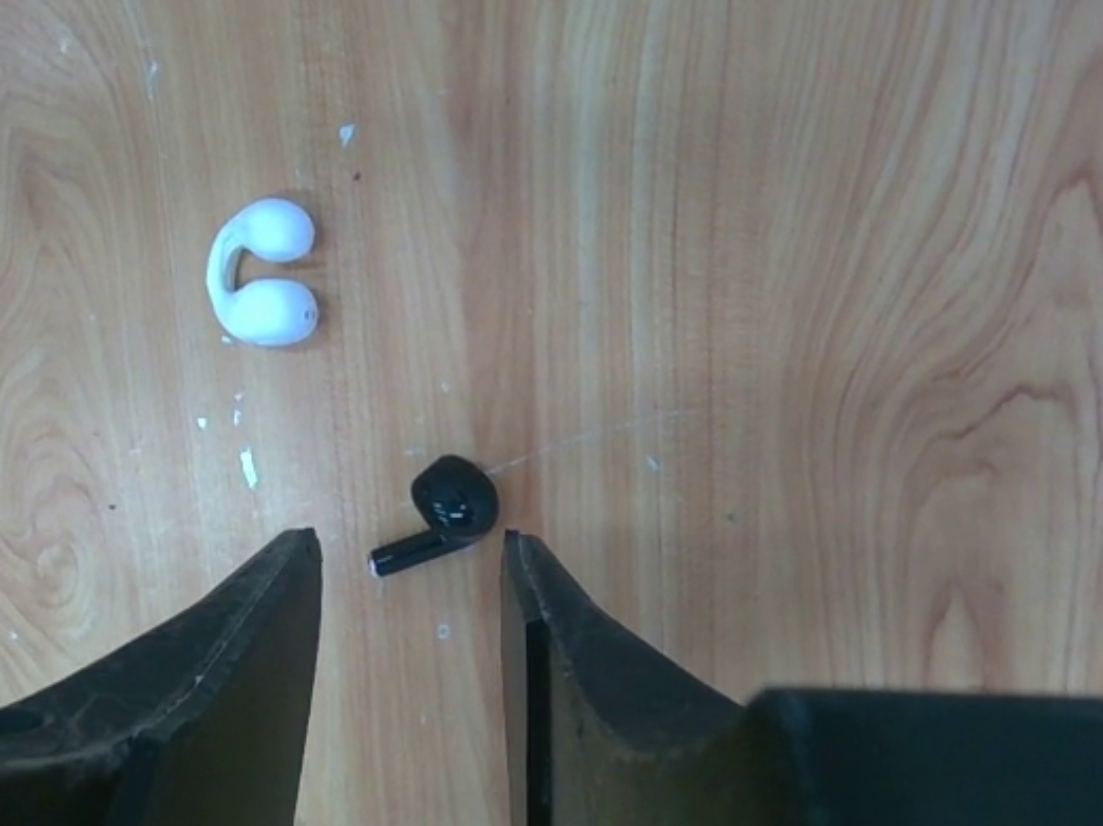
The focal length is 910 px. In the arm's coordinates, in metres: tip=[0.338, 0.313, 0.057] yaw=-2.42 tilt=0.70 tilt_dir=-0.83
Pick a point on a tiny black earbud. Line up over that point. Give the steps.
Tiny black earbud: pixel (453, 486)
Where the gripper would land: (410, 507)
Error right in the image ≈ 0.009 m
Error up in the image ≈ 0.004 m
Image right, in the arm's axes = (cos(yaw), sin(yaw)) = (cos(-2.42), sin(-2.42)) = (-0.751, -0.661)
Image up, in the arm's axes = (-sin(yaw), cos(yaw)) = (0.661, -0.751)
Move = error right × image right + error up × image up = 0.009 × (-0.751, -0.661) + 0.004 × (0.661, -0.751) = (-0.004, -0.009) m
New position = tip + move = (0.338, 0.313) + (-0.004, -0.009) = (0.334, 0.304) m
Distance to move = √((-0.004)² + (-0.009)²) = 0.010 m
Lined up before the move (within 0.02 m)? 0.010 < 0.02, so yes
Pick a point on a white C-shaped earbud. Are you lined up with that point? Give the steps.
White C-shaped earbud: pixel (267, 311)
Where the gripper would land: (410, 507)
Error right in the image ≈ -0.027 m
Error up in the image ≈ 0.039 m
Image right, in the arm's axes = (cos(yaw), sin(yaw)) = (cos(-2.42), sin(-2.42)) = (-0.751, -0.661)
Image up, in the arm's axes = (-sin(yaw), cos(yaw)) = (0.661, -0.751)
Move = error right × image right + error up × image up = -0.027 × (-0.751, -0.661) + 0.039 × (0.661, -0.751) = (0.046, -0.011) m
New position = tip + move = (0.338, 0.313) + (0.046, -0.011) = (0.384, 0.302) m
Distance to move = √(0.046² + (-0.011)²) = 0.047 m
Lined up (within 0.02 m)? 0.047 ≥ 0.02, so no
